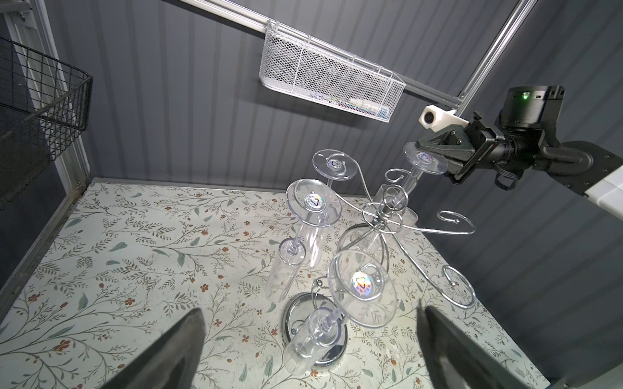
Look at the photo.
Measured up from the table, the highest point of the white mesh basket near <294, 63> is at 45 centimetres.
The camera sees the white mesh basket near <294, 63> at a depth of 50 centimetres.
